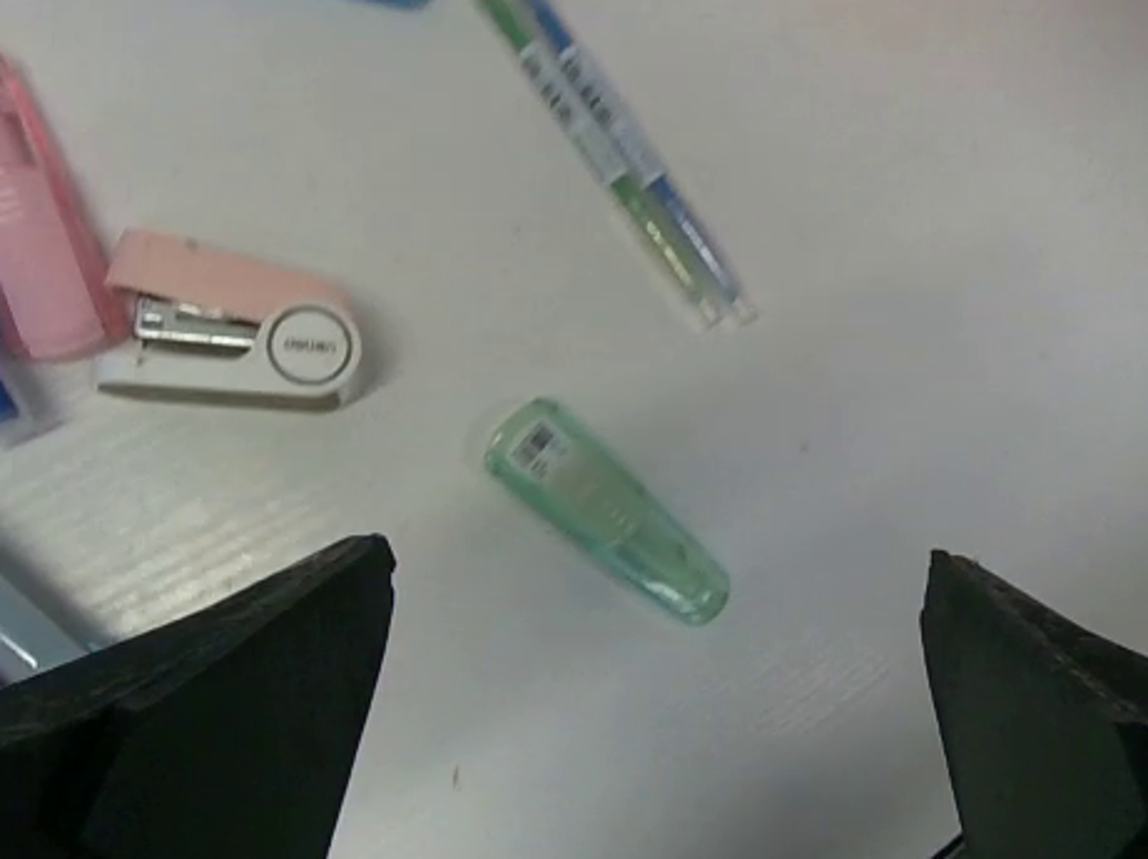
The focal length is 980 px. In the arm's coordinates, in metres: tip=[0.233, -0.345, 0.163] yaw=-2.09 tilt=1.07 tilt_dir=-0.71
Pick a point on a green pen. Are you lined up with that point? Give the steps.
Green pen: pixel (593, 145)
Spot straight below the gripper: (510, 590)
Error right in the picture ~ 0.019 m
Error up in the picture ~ 0.138 m
Picture right, in the arm's axes = (cos(yaw), sin(yaw)) = (cos(-2.09), sin(-2.09)) = (-0.496, -0.868)
Picture up, in the arm's axes = (-sin(yaw), cos(yaw)) = (0.868, -0.496)
Move = error right * picture right + error up * picture up = 0.019 * (-0.496, -0.868) + 0.138 * (0.868, -0.496) = (0.110, -0.085) m
New position = tip + move = (0.233, -0.345) + (0.110, -0.085) = (0.343, -0.430) m
Length of the move = sqrt(0.110**2 + (-0.085)**2) = 0.139 m
Lined up (within 0.02 m)? 0.139 >= 0.02, so no
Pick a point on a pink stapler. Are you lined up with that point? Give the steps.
Pink stapler: pixel (232, 327)
Spot straight below the gripper: (510, 590)
Error right in the picture ~ -0.078 m
Error up in the picture ~ 0.065 m
Picture right, in the arm's axes = (cos(yaw), sin(yaw)) = (cos(-2.09), sin(-2.09)) = (-0.496, -0.868)
Picture up, in the arm's axes = (-sin(yaw), cos(yaw)) = (0.868, -0.496)
Move = error right * picture right + error up * picture up = -0.078 * (-0.496, -0.868) + 0.065 * (0.868, -0.496) = (0.095, 0.035) m
New position = tip + move = (0.233, -0.345) + (0.095, 0.035) = (0.328, -0.310) m
Length of the move = sqrt(0.095**2 + 0.035**2) = 0.101 m
Lined up (within 0.02 m)? 0.101 >= 0.02, so no
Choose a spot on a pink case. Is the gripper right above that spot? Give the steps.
Pink case: pixel (38, 257)
Spot straight below the gripper: (510, 590)
Error right in the picture ~ -0.125 m
Error up in the picture ~ 0.081 m
Picture right, in the arm's axes = (cos(yaw), sin(yaw)) = (cos(-2.09), sin(-2.09)) = (-0.496, -0.868)
Picture up, in the arm's axes = (-sin(yaw), cos(yaw)) = (0.868, -0.496)
Move = error right * picture right + error up * picture up = -0.125 * (-0.496, -0.868) + 0.081 * (0.868, -0.496) = (0.132, 0.068) m
New position = tip + move = (0.233, -0.345) + (0.132, 0.068) = (0.365, -0.277) m
Length of the move = sqrt(0.132**2 + 0.068**2) = 0.148 m
Lined up (within 0.02 m)? 0.148 >= 0.02, so no
